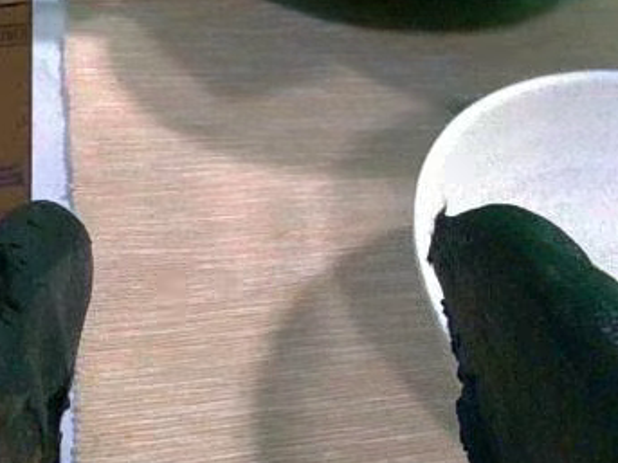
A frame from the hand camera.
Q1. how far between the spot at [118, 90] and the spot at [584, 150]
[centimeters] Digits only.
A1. 18.2

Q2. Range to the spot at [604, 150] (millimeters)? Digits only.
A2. 238

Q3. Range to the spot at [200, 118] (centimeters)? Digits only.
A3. 29.4

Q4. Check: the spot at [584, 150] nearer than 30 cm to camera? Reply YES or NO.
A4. YES

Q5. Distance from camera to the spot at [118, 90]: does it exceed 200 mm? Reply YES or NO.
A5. YES

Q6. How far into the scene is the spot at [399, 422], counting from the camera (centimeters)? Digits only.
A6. 21.2

